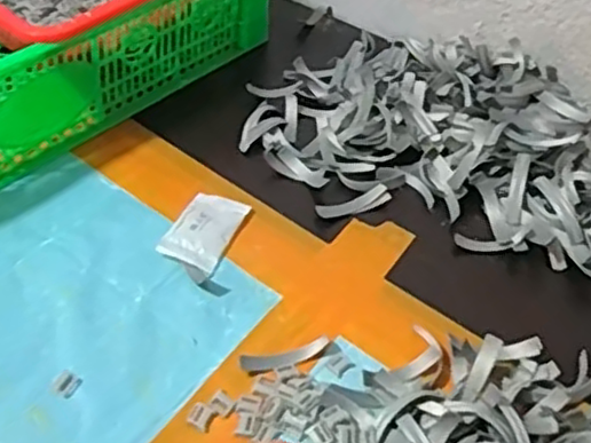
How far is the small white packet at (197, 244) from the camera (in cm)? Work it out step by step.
Opposite edges: (243, 203), (195, 283)
Actual size ≈ 6.2 cm
Size in pixels = √((243 - 195)² + (283 - 203)²) = 93 px
Focal length ≈ 740 px
Depth = focal length × actual size / size in pixels = 740 × 6.2 / 93 = 49.3 cm
